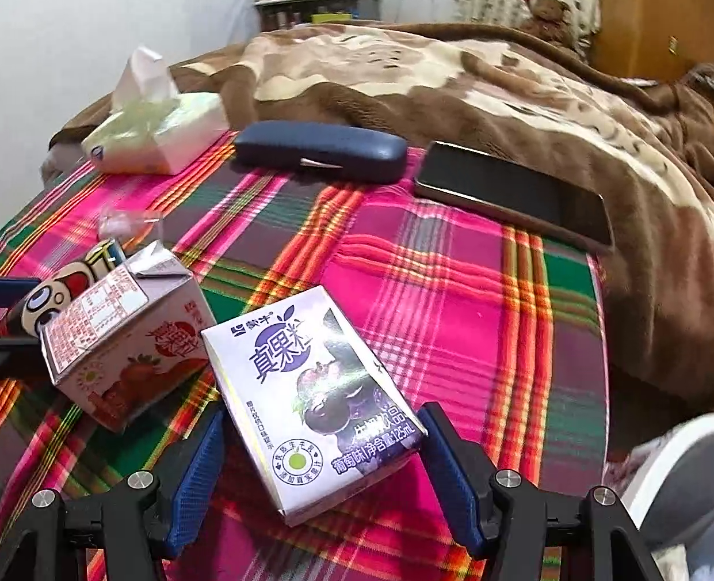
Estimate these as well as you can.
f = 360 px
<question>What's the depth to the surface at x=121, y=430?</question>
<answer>Looking through the camera, the surface at x=121, y=430 is about 12.8 cm away.</answer>
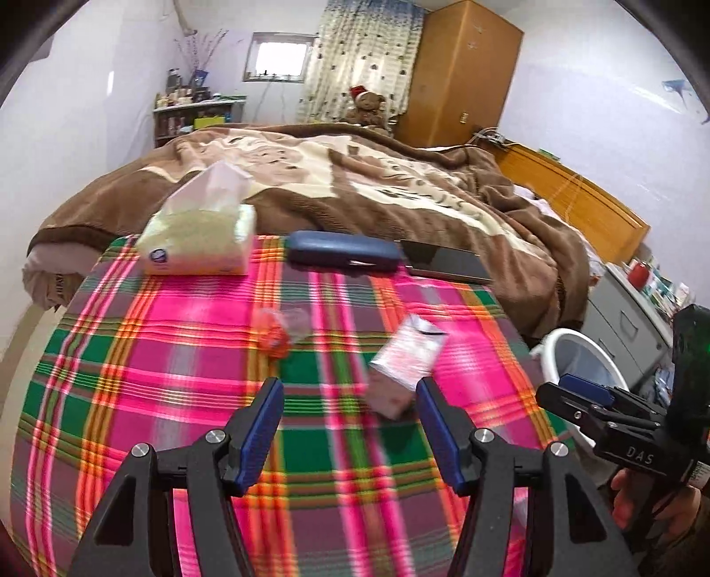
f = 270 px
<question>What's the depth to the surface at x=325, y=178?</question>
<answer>Looking through the camera, the surface at x=325, y=178 is about 74.9 cm away.</answer>
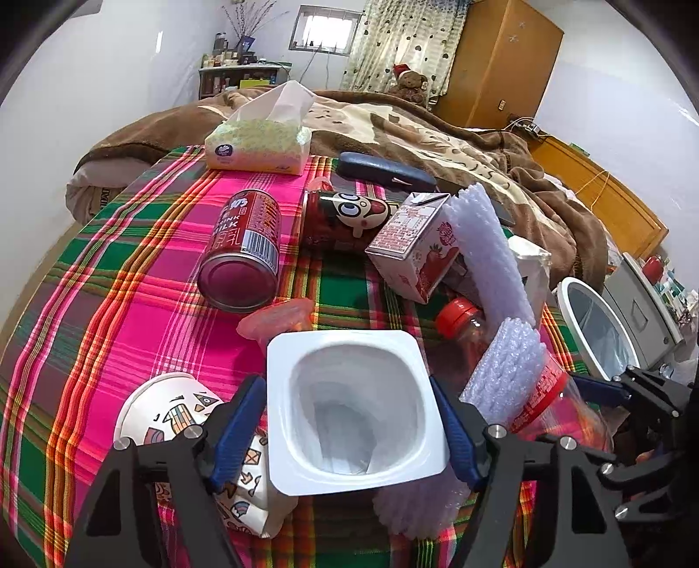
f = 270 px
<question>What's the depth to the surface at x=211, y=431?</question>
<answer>Looking through the camera, the surface at x=211, y=431 is about 7.2 cm away.</answer>
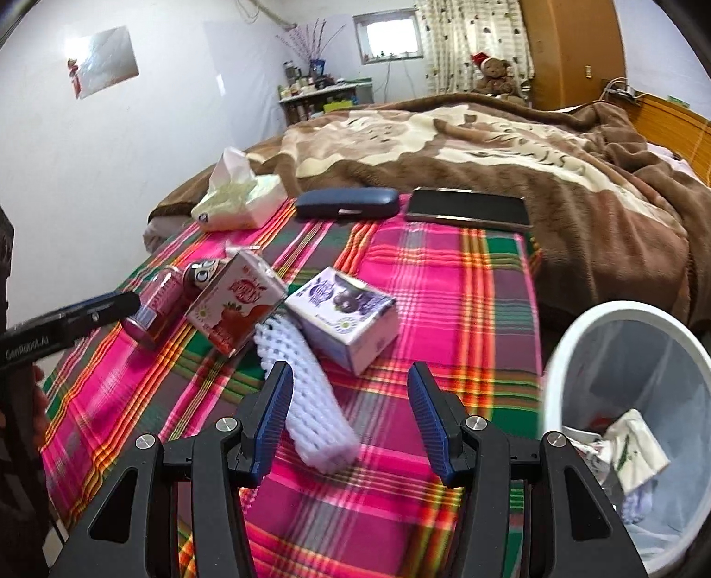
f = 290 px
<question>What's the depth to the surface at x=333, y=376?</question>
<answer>Looking through the camera, the surface at x=333, y=376 is about 20.0 cm away.</answer>
